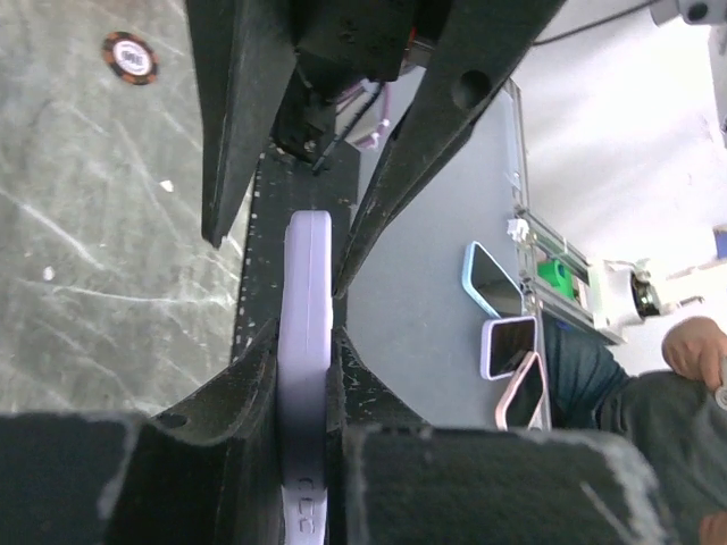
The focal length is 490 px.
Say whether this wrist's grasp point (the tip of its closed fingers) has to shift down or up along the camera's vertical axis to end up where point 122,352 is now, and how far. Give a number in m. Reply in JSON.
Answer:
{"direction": "down", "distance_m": 0.033}

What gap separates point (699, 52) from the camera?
3.507 feet

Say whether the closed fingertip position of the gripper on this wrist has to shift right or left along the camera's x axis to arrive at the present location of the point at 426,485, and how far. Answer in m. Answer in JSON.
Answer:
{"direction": "right", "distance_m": 0.020}

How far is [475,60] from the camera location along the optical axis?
0.369 feet

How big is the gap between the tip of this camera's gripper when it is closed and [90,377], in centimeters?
20.7

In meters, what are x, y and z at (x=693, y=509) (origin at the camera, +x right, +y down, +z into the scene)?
(0.562, 0.404, 0.863)

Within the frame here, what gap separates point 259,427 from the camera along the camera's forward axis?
0.253 ft

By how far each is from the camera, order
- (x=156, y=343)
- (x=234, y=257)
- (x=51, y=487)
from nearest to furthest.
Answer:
(x=51, y=487), (x=156, y=343), (x=234, y=257)

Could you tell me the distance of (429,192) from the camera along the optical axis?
63.3 centimetres

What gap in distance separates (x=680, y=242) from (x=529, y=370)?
5.879ft

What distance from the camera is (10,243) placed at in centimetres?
26.7

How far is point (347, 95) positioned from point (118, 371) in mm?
349

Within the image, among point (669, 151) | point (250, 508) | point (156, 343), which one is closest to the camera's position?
point (250, 508)

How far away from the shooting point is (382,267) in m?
0.519

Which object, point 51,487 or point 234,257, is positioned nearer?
point 51,487

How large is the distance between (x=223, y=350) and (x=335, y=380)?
28.2cm

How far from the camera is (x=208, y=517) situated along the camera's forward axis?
0.054 metres

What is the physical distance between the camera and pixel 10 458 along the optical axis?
3.1 centimetres

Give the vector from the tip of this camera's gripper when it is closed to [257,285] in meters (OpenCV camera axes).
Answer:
(-0.070, -0.008, 0.245)

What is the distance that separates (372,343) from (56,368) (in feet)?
0.924

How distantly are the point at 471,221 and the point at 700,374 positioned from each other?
0.597 metres

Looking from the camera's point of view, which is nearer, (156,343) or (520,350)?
(156,343)

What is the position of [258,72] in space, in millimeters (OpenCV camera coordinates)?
(-30, -57, 137)

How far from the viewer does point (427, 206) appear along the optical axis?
62.2cm

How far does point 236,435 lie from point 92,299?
0.899 feet

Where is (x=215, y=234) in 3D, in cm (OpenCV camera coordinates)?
(-4.8, -1.2, 15.7)

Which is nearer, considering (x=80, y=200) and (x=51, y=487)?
(x=51, y=487)
